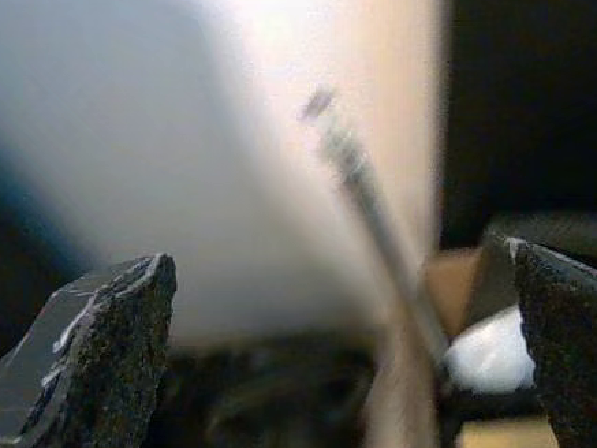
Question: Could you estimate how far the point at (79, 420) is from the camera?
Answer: 0.068 m.

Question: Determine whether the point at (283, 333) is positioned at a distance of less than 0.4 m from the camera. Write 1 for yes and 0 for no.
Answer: 0

